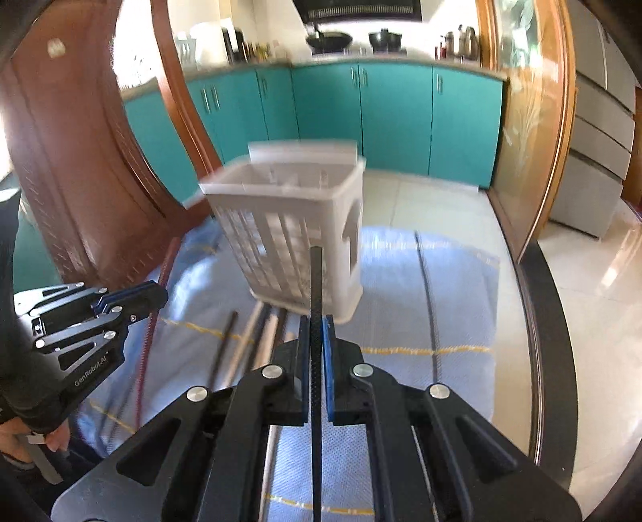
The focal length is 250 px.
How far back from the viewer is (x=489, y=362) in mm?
188

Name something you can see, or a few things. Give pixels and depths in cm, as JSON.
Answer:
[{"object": "black chopstick", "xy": [316, 281], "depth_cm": 12.7}, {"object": "white basket", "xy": [297, 225], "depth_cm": 18.4}]

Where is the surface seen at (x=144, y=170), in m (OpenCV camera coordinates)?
(-0.220, -0.115, 0.244)

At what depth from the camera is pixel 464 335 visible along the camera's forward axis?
218mm

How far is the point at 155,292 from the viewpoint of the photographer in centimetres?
15.1

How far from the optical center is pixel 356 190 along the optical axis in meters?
0.185

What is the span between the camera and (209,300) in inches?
11.95

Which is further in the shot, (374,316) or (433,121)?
(433,121)

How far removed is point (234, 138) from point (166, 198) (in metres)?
0.801

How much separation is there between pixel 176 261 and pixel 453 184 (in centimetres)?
154.3

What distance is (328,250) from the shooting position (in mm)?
188

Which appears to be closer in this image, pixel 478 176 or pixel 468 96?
pixel 468 96

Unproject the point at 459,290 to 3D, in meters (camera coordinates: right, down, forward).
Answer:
(0.171, 0.037, 0.261)

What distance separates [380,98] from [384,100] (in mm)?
30

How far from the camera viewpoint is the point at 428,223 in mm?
1102

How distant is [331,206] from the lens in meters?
0.159

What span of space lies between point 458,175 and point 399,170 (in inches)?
15.13

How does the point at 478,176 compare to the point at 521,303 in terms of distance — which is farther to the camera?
the point at 478,176
